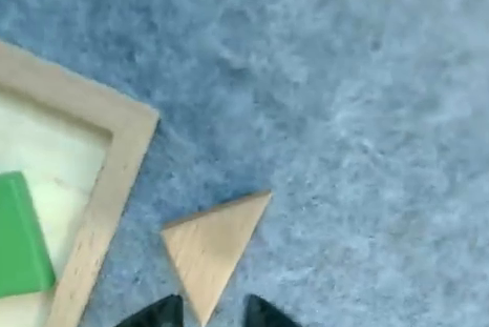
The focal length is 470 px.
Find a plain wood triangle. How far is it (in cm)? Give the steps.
Location: (213, 245)
Opposite edges: (167, 225), (238, 261)
Span in pixels = sqrt((238 - 167)^2 + (261 - 225)^2) = 80 px
Real span ≈ 2.4 cm
Depth = focal length * real span / span in pixels = 470 * 2.4 / 80 = 14.1 cm
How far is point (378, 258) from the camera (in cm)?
14.7
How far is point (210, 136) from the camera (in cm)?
13.4
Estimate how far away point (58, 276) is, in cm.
14.4
